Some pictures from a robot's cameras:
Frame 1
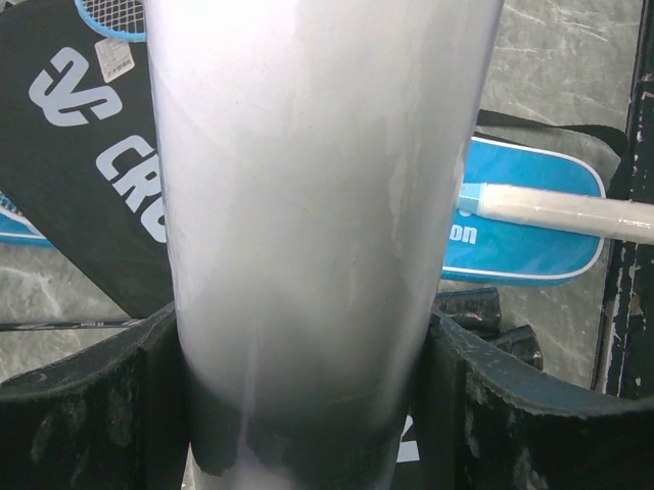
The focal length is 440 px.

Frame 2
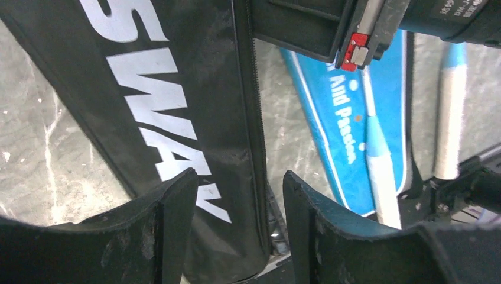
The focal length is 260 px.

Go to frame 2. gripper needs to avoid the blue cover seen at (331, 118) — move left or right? left
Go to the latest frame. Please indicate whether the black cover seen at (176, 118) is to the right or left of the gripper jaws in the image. left
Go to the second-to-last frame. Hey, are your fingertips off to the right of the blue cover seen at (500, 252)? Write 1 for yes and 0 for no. 0
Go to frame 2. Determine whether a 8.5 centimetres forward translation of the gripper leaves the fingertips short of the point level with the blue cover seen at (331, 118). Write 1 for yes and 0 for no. 1
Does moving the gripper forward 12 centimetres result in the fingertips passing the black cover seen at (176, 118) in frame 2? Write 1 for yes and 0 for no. 1
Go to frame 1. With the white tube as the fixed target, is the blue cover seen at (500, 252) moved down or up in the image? up
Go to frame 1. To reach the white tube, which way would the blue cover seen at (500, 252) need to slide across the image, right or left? left
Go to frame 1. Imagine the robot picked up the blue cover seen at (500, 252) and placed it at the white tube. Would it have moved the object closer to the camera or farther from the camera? closer
